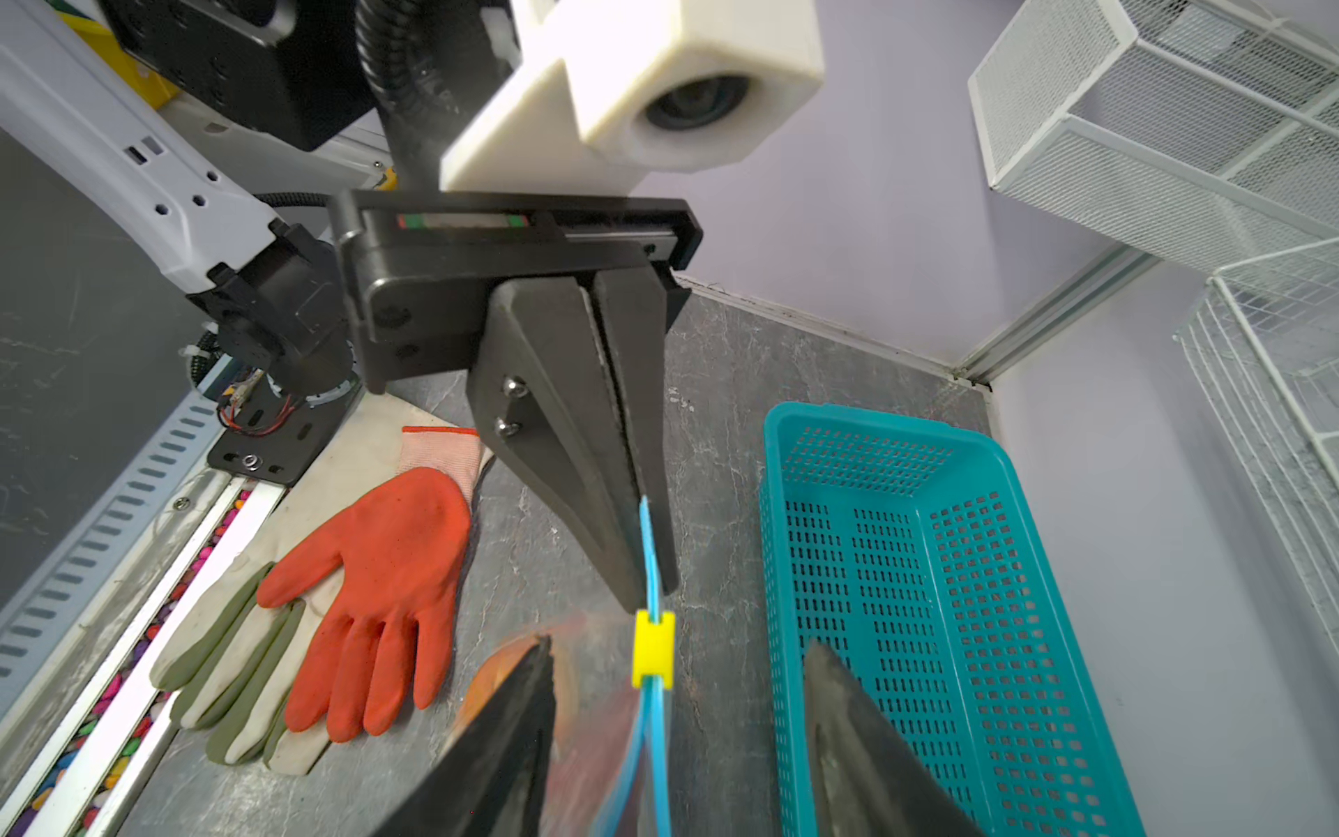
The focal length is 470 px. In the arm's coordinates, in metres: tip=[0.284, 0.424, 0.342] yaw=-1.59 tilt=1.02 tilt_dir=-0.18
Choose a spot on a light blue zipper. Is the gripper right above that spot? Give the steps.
Light blue zipper: pixel (647, 559)
Spot straight below the gripper: (665, 672)
Error right in the picture ≈ -0.003 m
Error up in the picture ≈ 0.022 m
Picture right, in the arm's axes = (cos(yaw), sin(yaw)) = (cos(-1.59), sin(-1.59)) = (-0.019, -1.000)
Picture up, in the arm's axes = (-sin(yaw), cos(yaw)) = (1.000, -0.019)
Move = error right · picture right + error up · picture up = -0.003 · (-0.019, -1.000) + 0.022 · (1.000, -0.019) = (0.022, 0.003) m
Target = tip + move = (0.284, 0.424) + (0.022, 0.003) = (0.306, 0.427) m
Length of the move = √(0.022² + 0.003²) = 0.022 m
Lined up (within 0.02 m)? 0.022 ≥ 0.02, so no
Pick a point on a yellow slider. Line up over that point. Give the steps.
Yellow slider: pixel (653, 649)
Spot straight below the gripper: (665, 672)
Error right in the picture ≈ -0.003 m
Error up in the picture ≈ 0.004 m
Picture right, in the arm's axes = (cos(yaw), sin(yaw)) = (cos(-1.59), sin(-1.59)) = (-0.019, -1.000)
Picture up, in the arm's axes = (-sin(yaw), cos(yaw)) = (1.000, -0.019)
Move = error right · picture right + error up · picture up = -0.003 · (-0.019, -1.000) + 0.004 · (1.000, -0.019) = (0.004, 0.003) m
Target = tip + move = (0.284, 0.424) + (0.004, 0.003) = (0.288, 0.427) m
Length of the move = √(0.004² + 0.003²) = 0.005 m
Already lined up (within 0.02 m)? 0.005 < 0.02, so yes
